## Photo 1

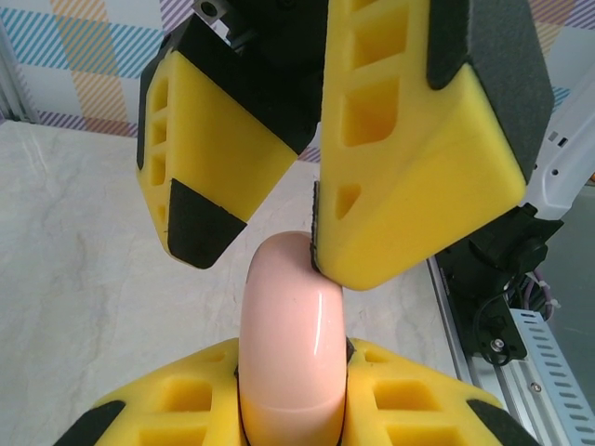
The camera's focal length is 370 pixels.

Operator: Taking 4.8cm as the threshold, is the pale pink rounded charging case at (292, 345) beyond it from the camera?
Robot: yes
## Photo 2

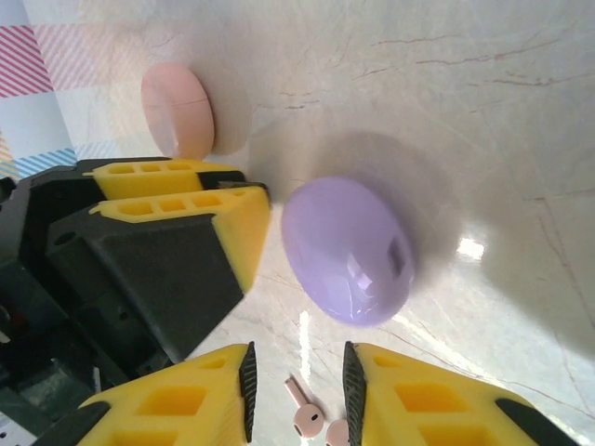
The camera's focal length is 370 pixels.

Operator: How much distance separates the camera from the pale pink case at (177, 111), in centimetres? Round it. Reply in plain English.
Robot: The depth at the pale pink case at (177, 111) is 16cm.
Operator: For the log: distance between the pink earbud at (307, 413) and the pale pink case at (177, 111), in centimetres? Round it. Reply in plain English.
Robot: The pale pink case at (177, 111) lies at a distance from the pink earbud at (307, 413) of about 17cm.
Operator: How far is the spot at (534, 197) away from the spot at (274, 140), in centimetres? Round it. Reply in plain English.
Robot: The distance separating the spot at (534, 197) and the spot at (274, 140) is roughly 9cm.
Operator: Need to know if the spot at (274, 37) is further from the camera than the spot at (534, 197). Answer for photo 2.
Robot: yes
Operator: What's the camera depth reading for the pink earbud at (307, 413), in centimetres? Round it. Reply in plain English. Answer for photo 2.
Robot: Along the camera's viewing axis, the pink earbud at (307, 413) is 19cm out.
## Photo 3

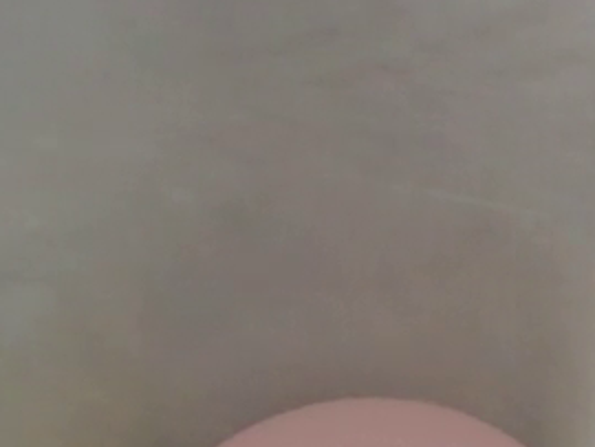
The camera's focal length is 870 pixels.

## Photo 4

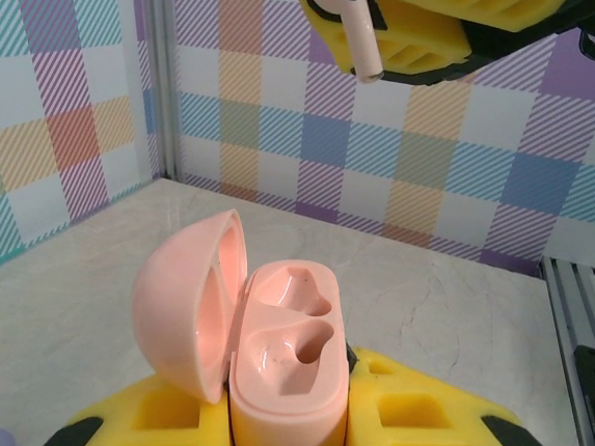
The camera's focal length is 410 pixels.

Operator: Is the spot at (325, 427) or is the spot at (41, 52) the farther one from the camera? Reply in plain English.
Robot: Measured from the camera, the farther of the spot at (325, 427) and the spot at (41, 52) is the spot at (41, 52).
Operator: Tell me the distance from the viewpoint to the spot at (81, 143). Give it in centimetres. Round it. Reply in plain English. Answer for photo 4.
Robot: The spot at (81, 143) has a depth from the camera of 66cm.
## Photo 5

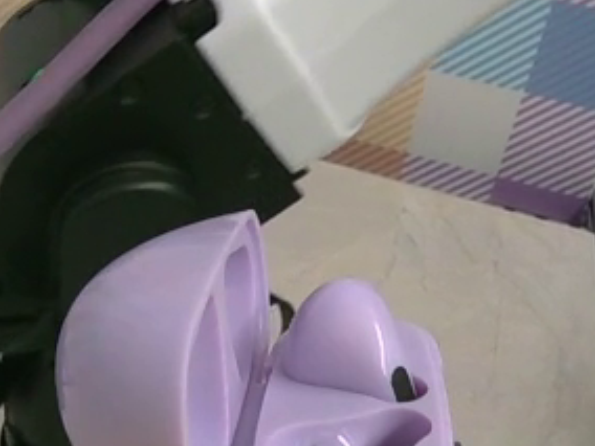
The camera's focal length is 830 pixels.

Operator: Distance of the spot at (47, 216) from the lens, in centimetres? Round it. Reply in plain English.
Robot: Looking through the camera, the spot at (47, 216) is about 19cm away.
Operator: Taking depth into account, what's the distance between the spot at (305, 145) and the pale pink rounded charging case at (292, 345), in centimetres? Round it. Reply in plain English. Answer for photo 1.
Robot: The Euclidean distance from the spot at (305, 145) to the pale pink rounded charging case at (292, 345) measures 10cm.
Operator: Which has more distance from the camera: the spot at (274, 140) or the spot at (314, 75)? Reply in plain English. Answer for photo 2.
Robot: Of the spot at (314, 75) and the spot at (274, 140), the one with the larger depth is the spot at (274, 140).
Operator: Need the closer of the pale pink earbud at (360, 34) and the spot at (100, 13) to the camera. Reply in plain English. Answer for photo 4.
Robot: Looking at the pale pink earbud at (360, 34) and the spot at (100, 13), the camera sits closer to the pale pink earbud at (360, 34).
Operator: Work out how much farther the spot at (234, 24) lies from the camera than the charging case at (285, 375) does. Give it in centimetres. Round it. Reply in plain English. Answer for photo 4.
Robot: The additional distance from the camera to the spot at (234, 24), beyond the charging case at (285, 375), is 64cm.
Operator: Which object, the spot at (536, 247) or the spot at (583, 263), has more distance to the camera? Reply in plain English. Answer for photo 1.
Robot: Of the spot at (536, 247) and the spot at (583, 263), the one with the larger depth is the spot at (583, 263).
